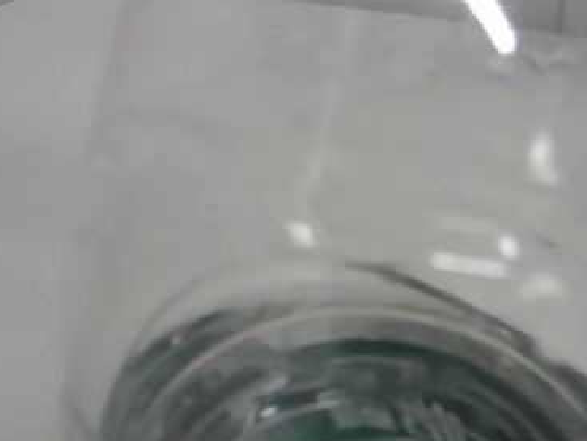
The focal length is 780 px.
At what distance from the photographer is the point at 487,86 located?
0.460 meters

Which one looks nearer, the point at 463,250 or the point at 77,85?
the point at 463,250

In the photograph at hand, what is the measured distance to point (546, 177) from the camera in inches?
14.56

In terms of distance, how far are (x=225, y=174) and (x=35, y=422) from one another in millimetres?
160

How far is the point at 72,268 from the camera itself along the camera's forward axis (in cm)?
28.9

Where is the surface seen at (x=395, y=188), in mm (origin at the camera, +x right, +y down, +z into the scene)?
(46, -14, 350)

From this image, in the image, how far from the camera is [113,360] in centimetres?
24.3

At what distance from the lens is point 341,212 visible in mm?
329

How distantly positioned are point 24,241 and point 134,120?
116mm

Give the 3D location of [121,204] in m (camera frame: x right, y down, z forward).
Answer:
(-0.071, -0.007, 0.331)

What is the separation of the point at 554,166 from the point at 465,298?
13.4 centimetres

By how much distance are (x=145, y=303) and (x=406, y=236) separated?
4.25 inches

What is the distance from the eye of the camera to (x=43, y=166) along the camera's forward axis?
360 mm

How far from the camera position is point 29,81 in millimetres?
455

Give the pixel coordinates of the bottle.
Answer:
(377, 287)

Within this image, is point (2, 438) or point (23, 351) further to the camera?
point (23, 351)

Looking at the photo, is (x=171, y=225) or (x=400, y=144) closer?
(x=171, y=225)

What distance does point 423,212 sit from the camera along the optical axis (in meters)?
0.332
